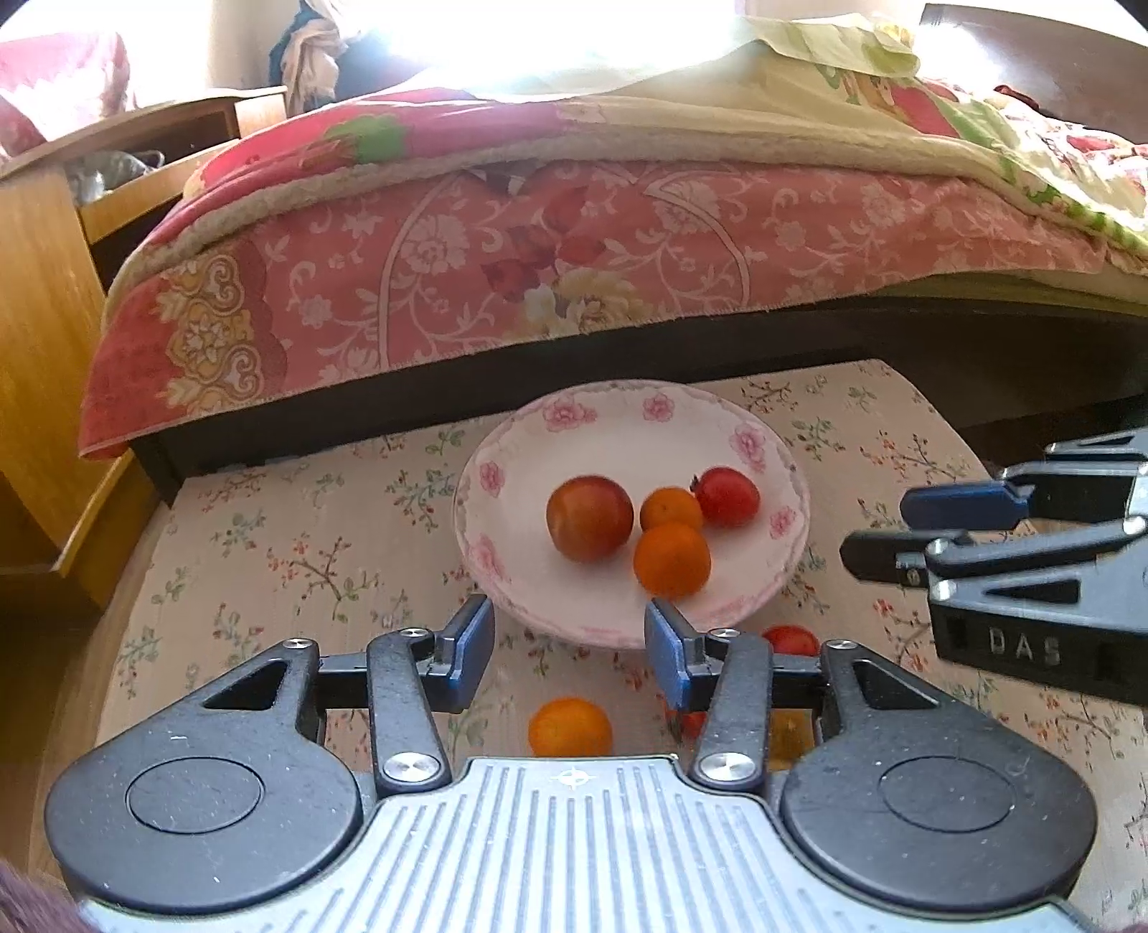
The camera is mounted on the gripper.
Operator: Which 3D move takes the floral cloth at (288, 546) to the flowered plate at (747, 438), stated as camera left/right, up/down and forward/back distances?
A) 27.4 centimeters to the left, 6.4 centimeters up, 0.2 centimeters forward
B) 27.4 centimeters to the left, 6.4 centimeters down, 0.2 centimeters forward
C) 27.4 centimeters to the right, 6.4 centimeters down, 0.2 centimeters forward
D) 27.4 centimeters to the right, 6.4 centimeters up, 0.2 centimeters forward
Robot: D
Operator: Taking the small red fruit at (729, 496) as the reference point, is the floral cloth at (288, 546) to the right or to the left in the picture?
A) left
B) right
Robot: A
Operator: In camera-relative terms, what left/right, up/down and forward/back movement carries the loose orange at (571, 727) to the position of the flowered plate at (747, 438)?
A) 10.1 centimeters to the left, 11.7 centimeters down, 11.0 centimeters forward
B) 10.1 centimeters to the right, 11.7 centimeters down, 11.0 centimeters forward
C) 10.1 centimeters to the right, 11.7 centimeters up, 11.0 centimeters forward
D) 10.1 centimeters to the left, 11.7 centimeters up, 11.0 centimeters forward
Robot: C
